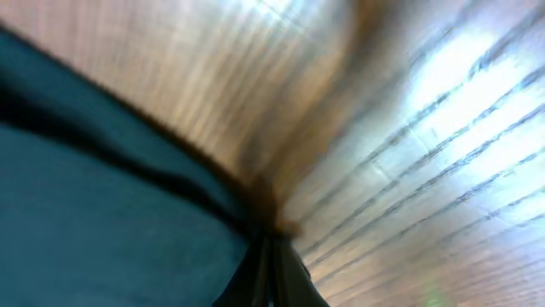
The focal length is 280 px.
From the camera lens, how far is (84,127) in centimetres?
9.0

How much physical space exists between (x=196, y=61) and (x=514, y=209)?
3.91 inches

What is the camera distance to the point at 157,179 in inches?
3.94

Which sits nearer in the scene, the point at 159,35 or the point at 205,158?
the point at 159,35

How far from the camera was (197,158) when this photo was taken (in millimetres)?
92

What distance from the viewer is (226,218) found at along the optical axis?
107mm

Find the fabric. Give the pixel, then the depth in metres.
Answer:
[103, 214], 0.115 metres

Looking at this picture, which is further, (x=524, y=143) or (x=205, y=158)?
(x=205, y=158)

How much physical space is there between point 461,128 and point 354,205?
0.039 m

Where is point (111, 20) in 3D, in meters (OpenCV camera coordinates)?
(-0.040, -0.033, 0.069)

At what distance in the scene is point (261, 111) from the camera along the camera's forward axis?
0.250ft

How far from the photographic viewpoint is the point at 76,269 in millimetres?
147

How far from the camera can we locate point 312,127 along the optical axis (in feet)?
0.250

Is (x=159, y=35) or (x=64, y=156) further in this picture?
(x=64, y=156)

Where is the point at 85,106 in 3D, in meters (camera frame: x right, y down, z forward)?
(-0.057, -0.014, 0.085)

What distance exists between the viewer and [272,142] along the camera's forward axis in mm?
82

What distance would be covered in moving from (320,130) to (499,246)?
0.073m

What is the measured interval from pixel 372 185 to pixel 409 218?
0.063ft
